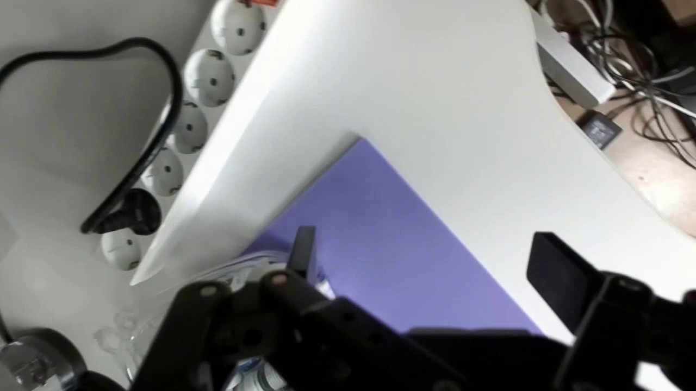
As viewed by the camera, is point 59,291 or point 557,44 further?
point 557,44

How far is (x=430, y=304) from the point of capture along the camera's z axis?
12.60 inches

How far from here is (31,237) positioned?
16.62 inches

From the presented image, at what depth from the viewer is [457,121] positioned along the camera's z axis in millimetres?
283

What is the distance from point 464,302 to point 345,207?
119mm

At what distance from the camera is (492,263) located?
11.79 inches

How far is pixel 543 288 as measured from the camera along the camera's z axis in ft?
0.490

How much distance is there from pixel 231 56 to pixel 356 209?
0.474 feet

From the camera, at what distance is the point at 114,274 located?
1.326 ft

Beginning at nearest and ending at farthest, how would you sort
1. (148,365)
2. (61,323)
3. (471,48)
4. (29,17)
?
(148,365), (471,48), (29,17), (61,323)

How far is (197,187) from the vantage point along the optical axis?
1.082ft

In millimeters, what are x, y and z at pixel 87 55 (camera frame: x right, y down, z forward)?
(-231, -125, 351)

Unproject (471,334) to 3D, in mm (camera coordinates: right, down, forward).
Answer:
(29, 33, 96)

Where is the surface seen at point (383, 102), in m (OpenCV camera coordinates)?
(0.024, -0.070, 0.294)

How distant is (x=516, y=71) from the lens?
0.873 feet

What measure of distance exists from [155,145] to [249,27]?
0.353ft

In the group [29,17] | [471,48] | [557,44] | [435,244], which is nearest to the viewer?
[471,48]

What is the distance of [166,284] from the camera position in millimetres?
390

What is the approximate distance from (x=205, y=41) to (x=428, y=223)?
20.8 centimetres

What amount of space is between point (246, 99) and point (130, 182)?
0.105 meters

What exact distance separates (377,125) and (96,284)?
33.8 centimetres

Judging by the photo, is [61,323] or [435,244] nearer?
[435,244]

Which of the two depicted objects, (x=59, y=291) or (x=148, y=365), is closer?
(x=148, y=365)
